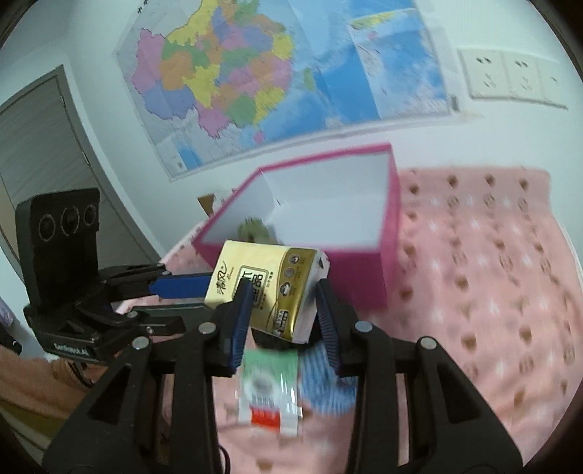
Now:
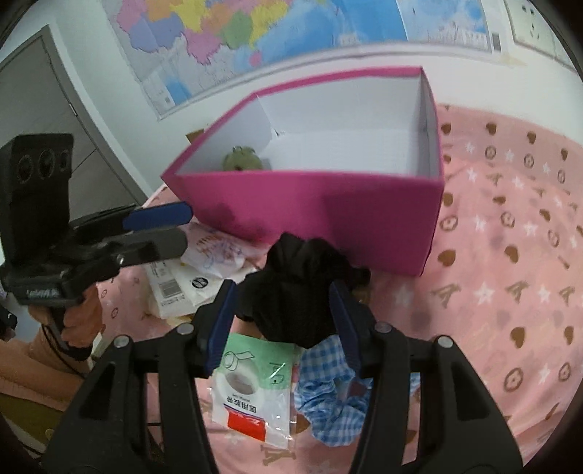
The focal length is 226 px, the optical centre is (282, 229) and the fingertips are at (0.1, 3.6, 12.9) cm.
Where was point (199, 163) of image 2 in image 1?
[219, 233]
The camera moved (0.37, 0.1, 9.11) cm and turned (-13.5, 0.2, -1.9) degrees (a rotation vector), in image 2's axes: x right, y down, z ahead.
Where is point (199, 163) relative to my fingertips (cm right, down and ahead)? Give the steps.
Same point in image 1: (219, 233)
Lens distortion: too large to triangulate
Depth by eye ≈ 29.6 cm
Right of the camera ≈ -11.8 cm
Down from the camera ≈ -9.3 cm
From the fingertips = (right, down, depth) - fingertips = (-11.8, -9.3, 29.6) - (0.1, 3.6, 12.9) = (-11.9, -12.9, 16.7) cm
Would closing now pinch that exact spot? no
